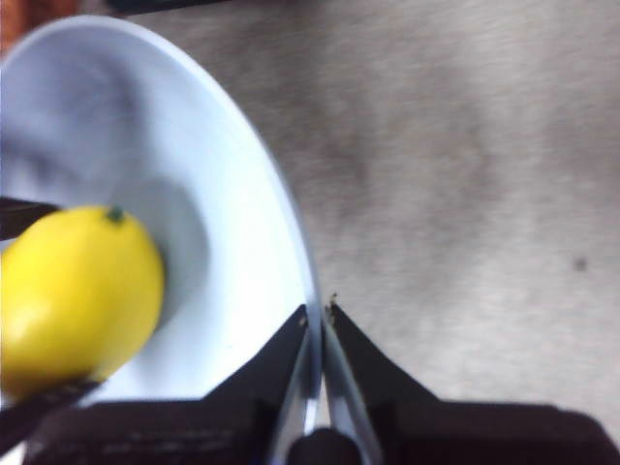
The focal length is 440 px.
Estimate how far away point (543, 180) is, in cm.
17.7
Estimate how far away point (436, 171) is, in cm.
19.7
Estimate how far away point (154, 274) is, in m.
0.176
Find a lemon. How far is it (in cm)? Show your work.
Pixel: (82, 271)
Endpoints: (81, 207), (81, 377)
Apparent size = 377 - 207 = 170 px
Physical size ~ 6.5 cm
Depth = focal length * physical size / apparent size = 440 * 6.5 / 170 = 16.8 cm
